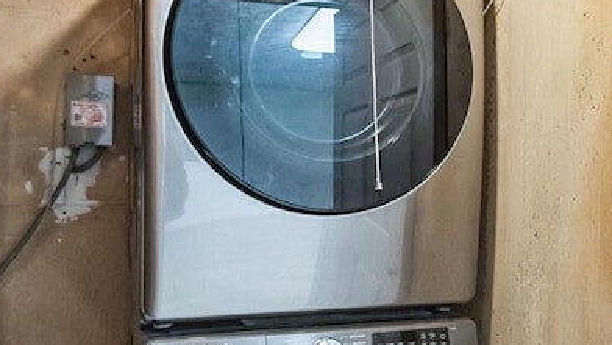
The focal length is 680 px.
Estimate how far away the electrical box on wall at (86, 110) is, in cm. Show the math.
Opposite edges: (90, 74), (88, 146)
Real size ≈ 21.7 cm
Apparent size = √((90 − 88)² + (146 − 74)²) = 72 px
Depth = focal length × real size / apparent size = 680 × 21.7 / 72 = 204.9 cm
